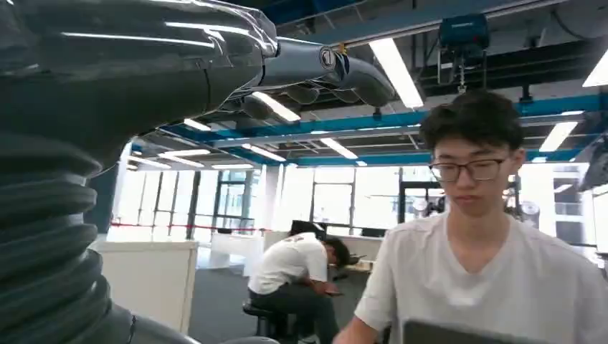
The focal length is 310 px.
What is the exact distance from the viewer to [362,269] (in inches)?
96.88
